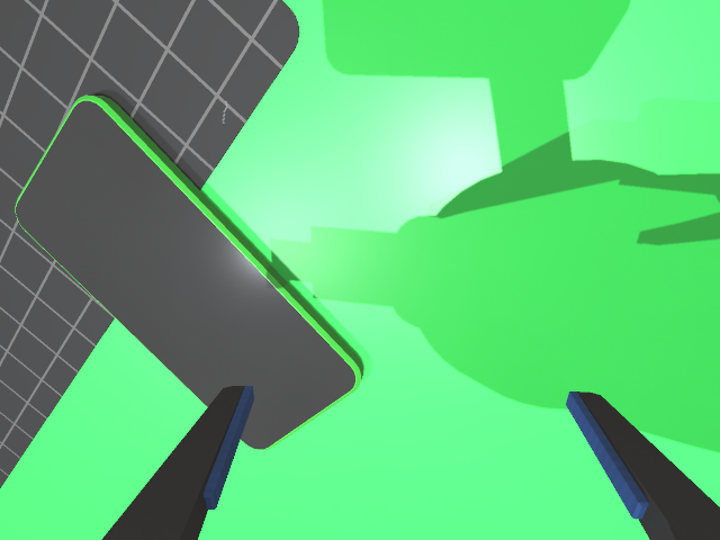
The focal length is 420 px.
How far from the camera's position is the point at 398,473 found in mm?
198

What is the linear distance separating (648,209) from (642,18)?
56 millimetres

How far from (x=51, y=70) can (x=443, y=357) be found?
0.632 feet

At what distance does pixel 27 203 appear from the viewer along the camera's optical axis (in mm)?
180

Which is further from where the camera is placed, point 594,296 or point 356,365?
point 356,365

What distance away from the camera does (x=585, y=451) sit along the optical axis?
0.565 ft

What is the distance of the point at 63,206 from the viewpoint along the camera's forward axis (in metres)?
0.176

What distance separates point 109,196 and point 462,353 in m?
0.155

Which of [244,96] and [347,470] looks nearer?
[244,96]

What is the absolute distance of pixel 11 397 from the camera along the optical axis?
0.240m

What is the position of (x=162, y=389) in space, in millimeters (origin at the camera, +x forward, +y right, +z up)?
(213, -100, -60)

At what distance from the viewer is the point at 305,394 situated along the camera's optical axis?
0.599 ft

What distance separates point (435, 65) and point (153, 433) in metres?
0.223

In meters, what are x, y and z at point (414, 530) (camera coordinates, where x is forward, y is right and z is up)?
(0.208, 0.027, -0.129)

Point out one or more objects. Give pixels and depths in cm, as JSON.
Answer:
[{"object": "phone", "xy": [181, 273], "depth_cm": 17.5}]

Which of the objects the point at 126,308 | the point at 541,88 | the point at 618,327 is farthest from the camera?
the point at 126,308

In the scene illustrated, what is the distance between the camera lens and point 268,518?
229mm

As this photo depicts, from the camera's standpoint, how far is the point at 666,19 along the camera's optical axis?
119 mm
